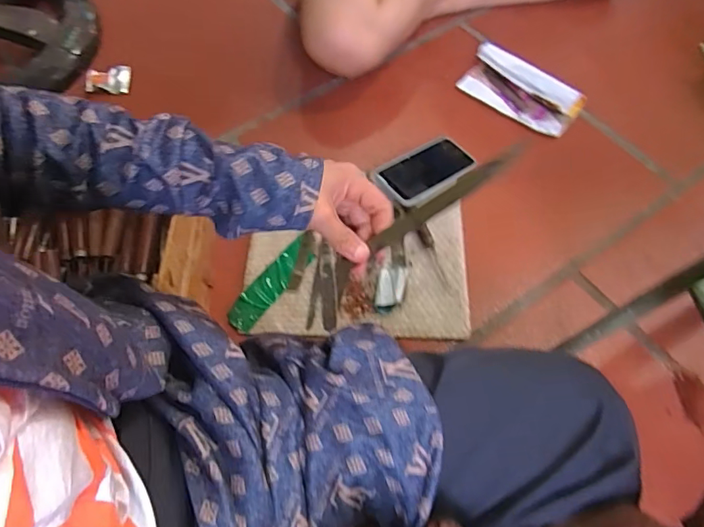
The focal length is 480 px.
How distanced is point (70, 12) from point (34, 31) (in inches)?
4.46

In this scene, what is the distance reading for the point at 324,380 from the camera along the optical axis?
1.166 feet

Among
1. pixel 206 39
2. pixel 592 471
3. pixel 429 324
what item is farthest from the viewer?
pixel 206 39

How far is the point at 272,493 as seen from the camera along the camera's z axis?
0.32 meters

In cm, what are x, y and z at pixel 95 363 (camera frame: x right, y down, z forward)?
(-11.7, 4.5, 21.9)

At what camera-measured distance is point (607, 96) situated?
883mm

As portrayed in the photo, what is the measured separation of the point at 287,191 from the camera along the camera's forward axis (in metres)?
0.35

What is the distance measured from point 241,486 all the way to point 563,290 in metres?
0.50

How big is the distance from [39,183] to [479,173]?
12.23 inches

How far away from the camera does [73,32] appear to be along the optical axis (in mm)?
878

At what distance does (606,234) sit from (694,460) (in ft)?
0.99

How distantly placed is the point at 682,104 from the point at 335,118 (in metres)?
0.59

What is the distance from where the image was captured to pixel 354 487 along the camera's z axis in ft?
1.09

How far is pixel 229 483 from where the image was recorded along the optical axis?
312 mm

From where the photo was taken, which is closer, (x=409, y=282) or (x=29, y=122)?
(x=29, y=122)

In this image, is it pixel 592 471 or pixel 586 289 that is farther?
pixel 586 289

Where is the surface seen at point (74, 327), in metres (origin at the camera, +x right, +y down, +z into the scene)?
(-0.120, 0.028, 0.208)

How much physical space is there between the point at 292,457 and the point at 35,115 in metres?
0.29

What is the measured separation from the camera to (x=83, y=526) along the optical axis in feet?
0.72

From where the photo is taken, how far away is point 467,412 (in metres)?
0.37

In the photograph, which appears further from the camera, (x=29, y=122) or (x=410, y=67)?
(x=410, y=67)

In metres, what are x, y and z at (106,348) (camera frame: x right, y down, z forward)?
(-0.117, 0.041, 0.229)

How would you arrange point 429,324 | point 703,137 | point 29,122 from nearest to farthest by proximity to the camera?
point 29,122
point 429,324
point 703,137
